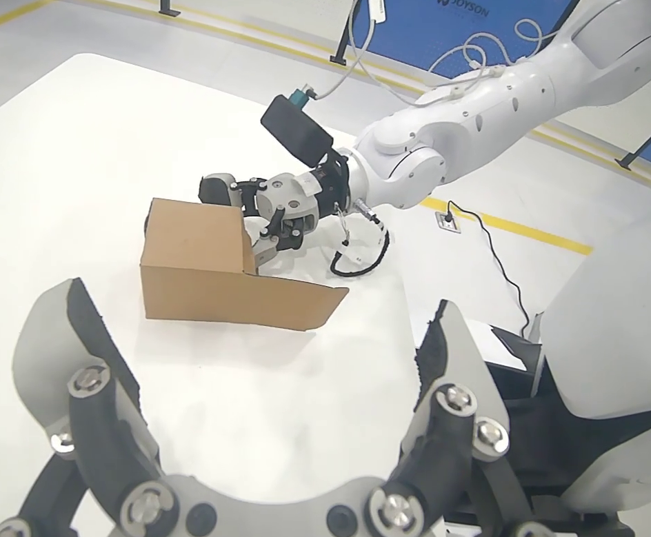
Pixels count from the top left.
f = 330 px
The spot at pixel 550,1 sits 2.52 metres from the camera.
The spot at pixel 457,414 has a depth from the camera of 0.08 metres.
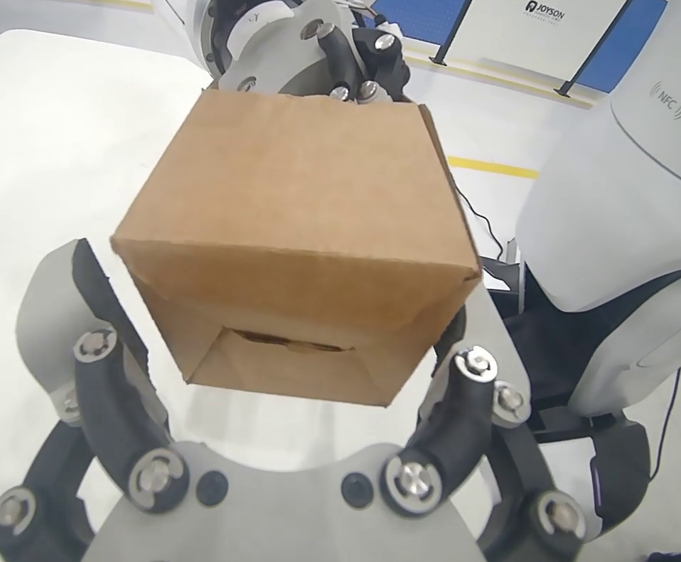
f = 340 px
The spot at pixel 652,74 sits 0.29 metres from the camera.
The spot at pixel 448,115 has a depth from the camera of 2.32 metres.
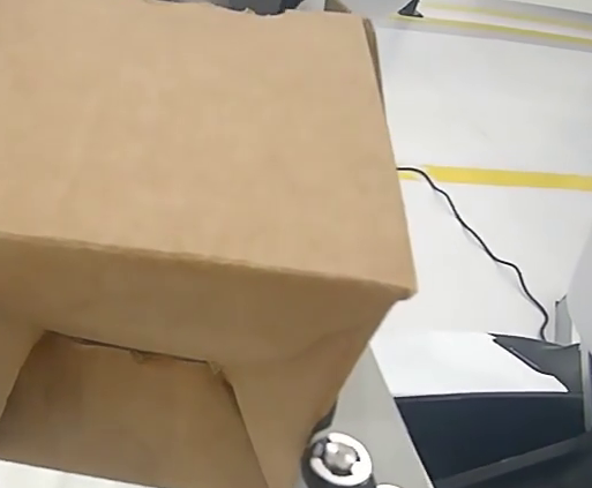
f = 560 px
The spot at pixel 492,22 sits 3.57 metres from the camera.
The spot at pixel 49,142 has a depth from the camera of 0.08 metres.
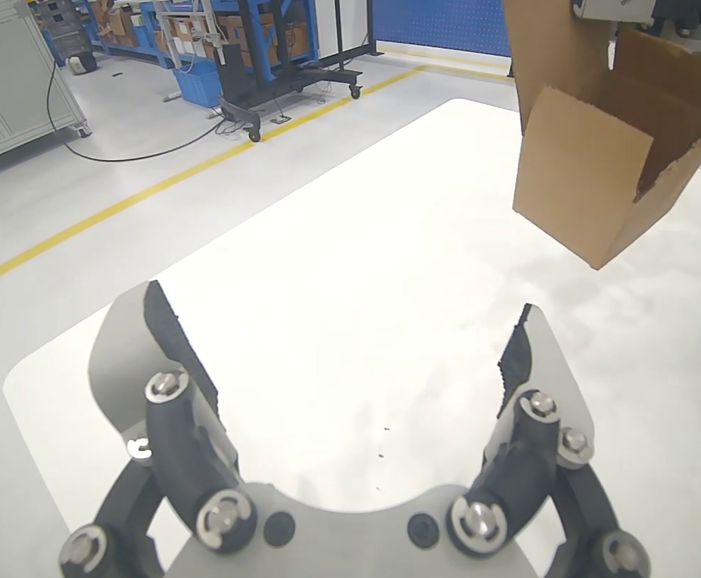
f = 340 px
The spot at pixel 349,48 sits 3.37 metres from the camera.
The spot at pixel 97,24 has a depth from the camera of 3.82 metres.
